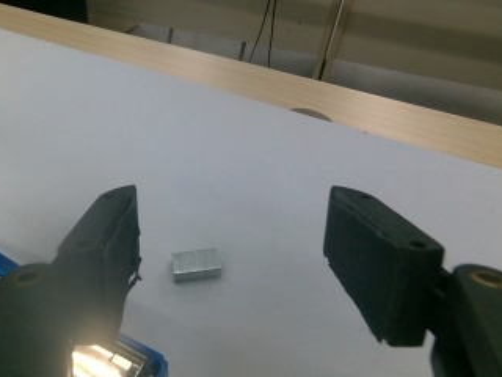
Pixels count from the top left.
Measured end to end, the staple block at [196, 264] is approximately 2.4cm.
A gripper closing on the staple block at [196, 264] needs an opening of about 1.5cm.
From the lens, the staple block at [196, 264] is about 17.1cm away.
